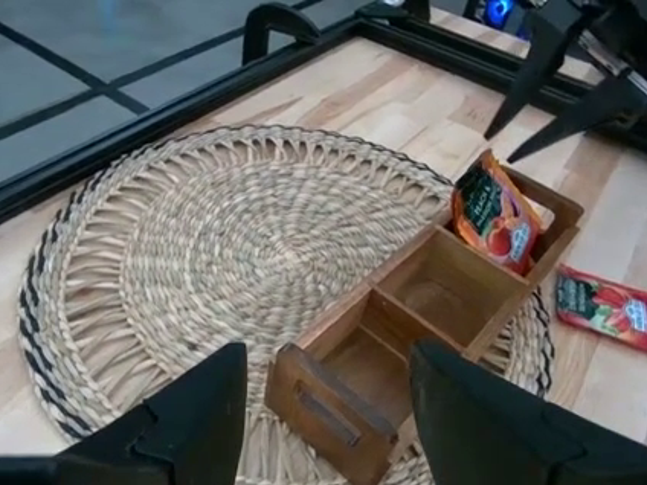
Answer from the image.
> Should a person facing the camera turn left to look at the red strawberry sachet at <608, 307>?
Yes
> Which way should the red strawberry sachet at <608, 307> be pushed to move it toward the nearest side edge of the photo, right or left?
Right
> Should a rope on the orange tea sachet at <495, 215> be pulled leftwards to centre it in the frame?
Yes
